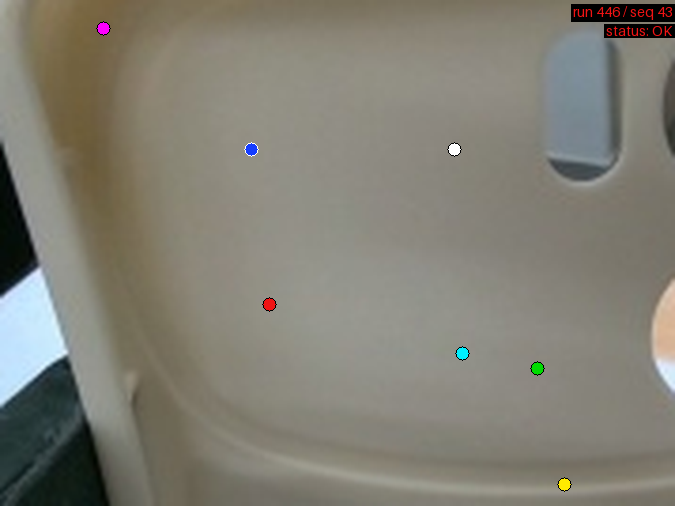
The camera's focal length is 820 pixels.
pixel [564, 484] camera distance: 7.5 centimeters.
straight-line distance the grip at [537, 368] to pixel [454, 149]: 2.1 centimeters.
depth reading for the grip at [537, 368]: 7.2 centimeters.
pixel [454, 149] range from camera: 6.6 centimeters.
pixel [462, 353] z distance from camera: 7.3 centimeters.
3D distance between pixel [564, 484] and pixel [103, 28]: 5.6 centimeters.
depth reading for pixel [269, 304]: 7.4 centimeters.
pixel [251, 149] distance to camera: 6.9 centimeters.
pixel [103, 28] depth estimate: 6.7 centimeters.
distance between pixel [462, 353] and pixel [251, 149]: 2.5 centimeters.
